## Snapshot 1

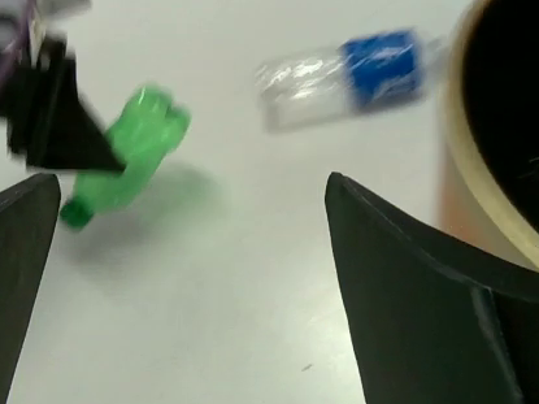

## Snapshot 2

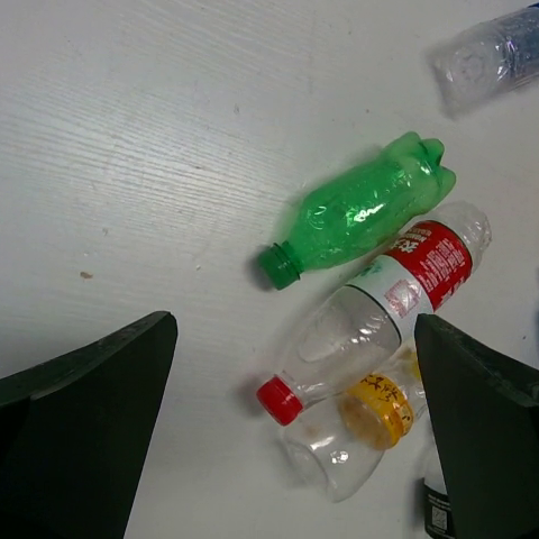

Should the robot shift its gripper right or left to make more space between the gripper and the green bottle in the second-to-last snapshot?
Right
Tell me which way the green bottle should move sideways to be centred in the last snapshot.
Left
